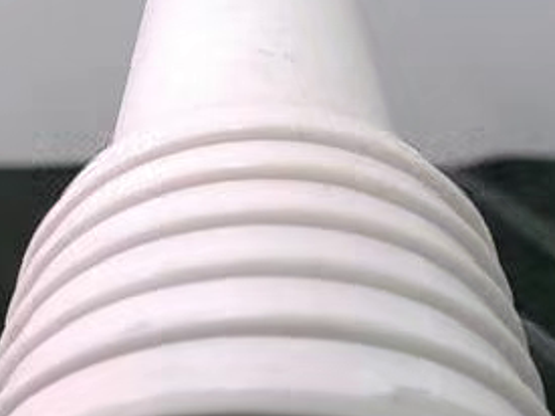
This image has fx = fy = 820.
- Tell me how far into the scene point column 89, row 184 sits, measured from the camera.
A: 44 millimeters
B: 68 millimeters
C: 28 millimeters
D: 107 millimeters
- B
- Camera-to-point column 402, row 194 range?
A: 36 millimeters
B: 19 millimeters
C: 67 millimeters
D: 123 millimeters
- C
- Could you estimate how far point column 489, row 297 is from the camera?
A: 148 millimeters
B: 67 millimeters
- B
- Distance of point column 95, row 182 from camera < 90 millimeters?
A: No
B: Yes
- B
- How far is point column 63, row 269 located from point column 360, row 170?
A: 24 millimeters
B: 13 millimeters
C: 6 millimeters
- A
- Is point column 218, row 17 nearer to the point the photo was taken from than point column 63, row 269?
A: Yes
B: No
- B
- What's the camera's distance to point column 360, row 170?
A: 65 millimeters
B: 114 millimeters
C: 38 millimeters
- A
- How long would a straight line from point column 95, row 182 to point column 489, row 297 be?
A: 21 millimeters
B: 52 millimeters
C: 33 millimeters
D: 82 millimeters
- C
